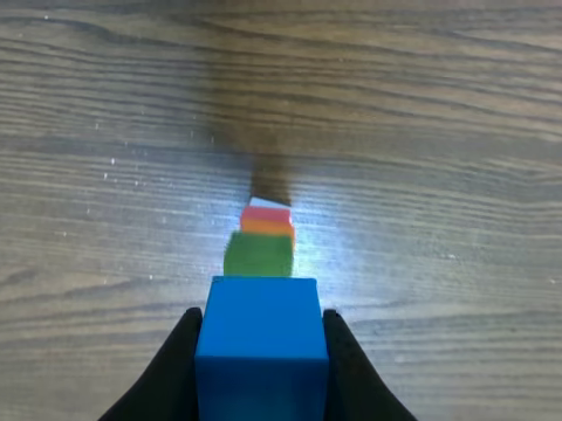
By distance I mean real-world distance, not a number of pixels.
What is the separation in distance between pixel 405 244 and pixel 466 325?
72mm

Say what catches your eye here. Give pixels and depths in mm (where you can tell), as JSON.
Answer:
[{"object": "orange cube", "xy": [268, 222]}, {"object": "blue cube", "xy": [261, 339], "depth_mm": 77}, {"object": "green cube", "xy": [260, 255]}]

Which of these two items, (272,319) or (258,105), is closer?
(272,319)

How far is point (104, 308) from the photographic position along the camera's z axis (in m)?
0.260

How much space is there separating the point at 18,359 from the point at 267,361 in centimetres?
29.0

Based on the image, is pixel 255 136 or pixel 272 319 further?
pixel 255 136

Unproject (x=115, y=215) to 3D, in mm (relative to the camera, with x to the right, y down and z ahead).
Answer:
(-108, 3, 243)

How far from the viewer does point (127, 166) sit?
0.235m

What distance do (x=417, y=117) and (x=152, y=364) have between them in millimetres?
205

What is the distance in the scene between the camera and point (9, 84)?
0.224 metres

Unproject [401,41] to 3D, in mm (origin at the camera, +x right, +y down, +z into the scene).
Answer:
(67, -95, 219)

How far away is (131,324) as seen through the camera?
26.3 centimetres

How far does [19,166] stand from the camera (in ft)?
0.774

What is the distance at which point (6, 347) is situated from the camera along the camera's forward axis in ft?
0.886

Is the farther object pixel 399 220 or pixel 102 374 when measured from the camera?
pixel 102 374

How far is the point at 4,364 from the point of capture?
0.898ft

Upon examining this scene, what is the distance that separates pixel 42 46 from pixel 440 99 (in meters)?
0.236

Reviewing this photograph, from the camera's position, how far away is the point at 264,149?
0.762 feet
